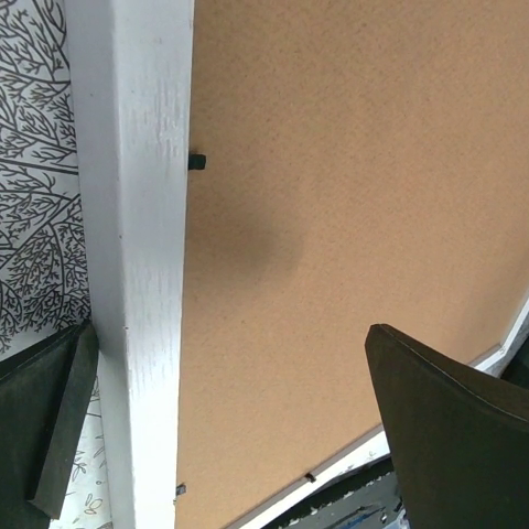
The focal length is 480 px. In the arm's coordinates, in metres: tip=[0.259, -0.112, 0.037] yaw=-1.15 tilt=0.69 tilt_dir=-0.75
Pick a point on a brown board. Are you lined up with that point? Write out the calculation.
Brown board: at (402, 120)
Where the gripper would land if it went straight down: (205, 305)
Offset right in the image ≈ 0.086 m
Offset up in the image ≈ 0.047 m
Image right, in the arm's axes = (cos(yaw), sin(yaw)) = (cos(-1.15), sin(-1.15)) = (0.408, -0.913)
Image up, in the arm's axes = (-sin(yaw), cos(yaw)) = (0.913, 0.408)
Move = offset right × image right + offset up × image up = 0.086 × (0.408, -0.913) + 0.047 × (0.913, 0.408) = (0.078, -0.059) m
New position = tip + move = (0.259, -0.112) + (0.078, -0.059) = (0.337, -0.171) m
Distance to move = √(0.078² + (-0.059)²) = 0.098 m
Lined up (within 0.02 m)? 0.098 ≥ 0.02, so no
